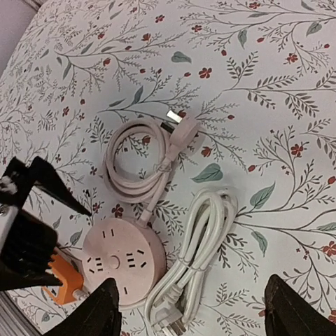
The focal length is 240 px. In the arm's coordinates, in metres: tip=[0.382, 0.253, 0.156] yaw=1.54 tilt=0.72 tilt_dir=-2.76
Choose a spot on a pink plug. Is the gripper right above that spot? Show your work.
Pink plug: pixel (182, 129)
Where the gripper would land: (238, 247)
Gap right in the picture ≈ -0.053 m
Gap up in the picture ≈ 0.126 m
Picture right, in the arm's axes = (cos(yaw), sin(yaw)) = (cos(1.54), sin(1.54)) = (0.031, 1.000)
Picture up, in the arm's axes = (-sin(yaw), cos(yaw)) = (-1.000, 0.031)
Move = gap right × picture right + gap up × picture up = -0.053 × (0.031, 1.000) + 0.126 × (-1.000, 0.031) = (-0.128, -0.049) m
Target = tip + move = (0.382, 0.253) + (-0.128, -0.049) = (0.254, 0.204) m
Length of the move = √((-0.128)² + (-0.049)²) = 0.137 m
Lined up (within 0.02 m)? 0.137 ≥ 0.02, so no
